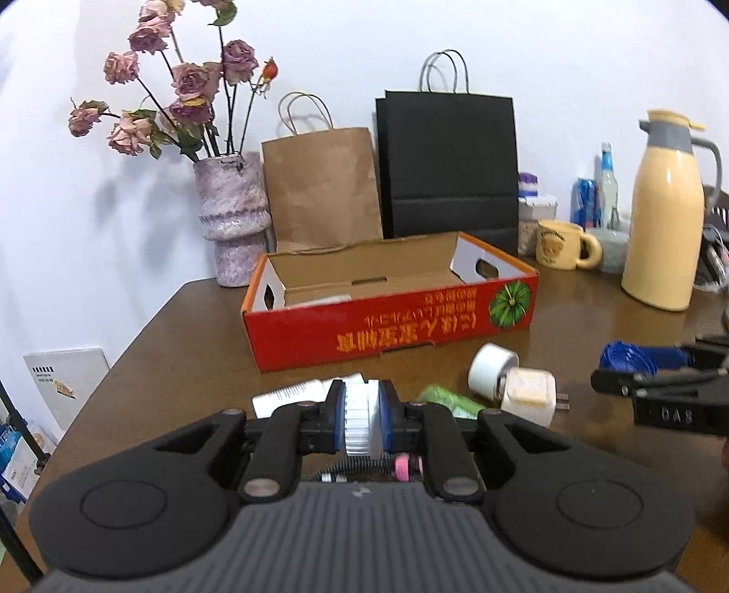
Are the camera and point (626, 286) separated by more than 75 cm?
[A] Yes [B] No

[B]

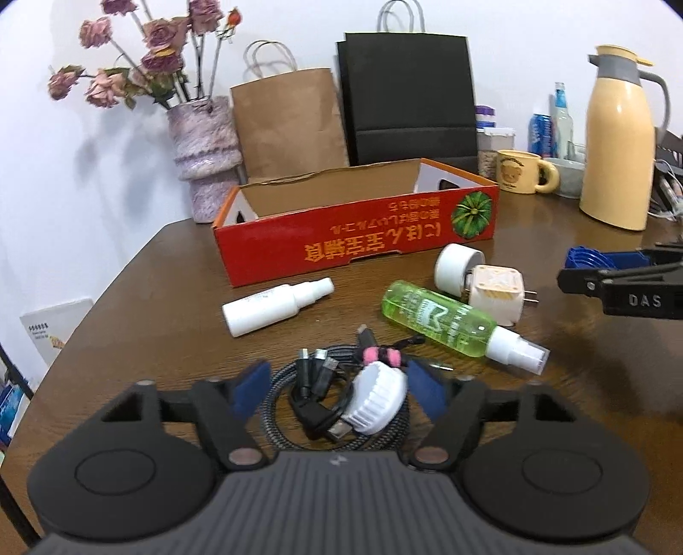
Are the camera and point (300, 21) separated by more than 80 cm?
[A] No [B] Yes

[A]

